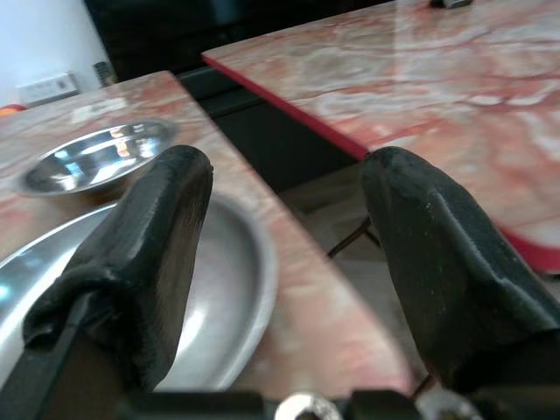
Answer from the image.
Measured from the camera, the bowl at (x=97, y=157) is 352 millimeters away.
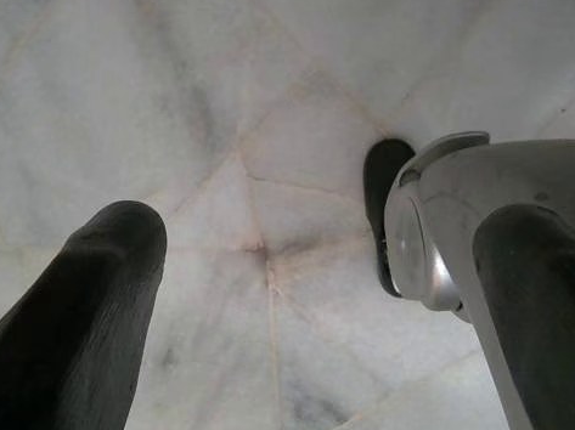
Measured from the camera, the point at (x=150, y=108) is 604 millimeters away.
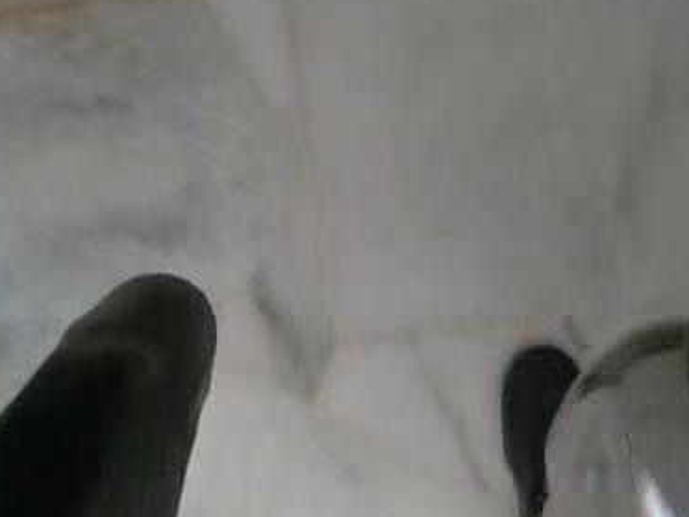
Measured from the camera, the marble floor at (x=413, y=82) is 604 millimeters away.
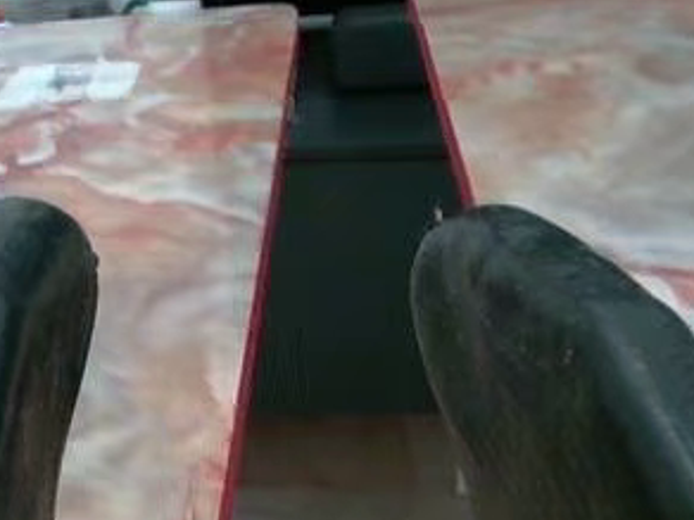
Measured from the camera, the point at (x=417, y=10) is 740 millimeters away.
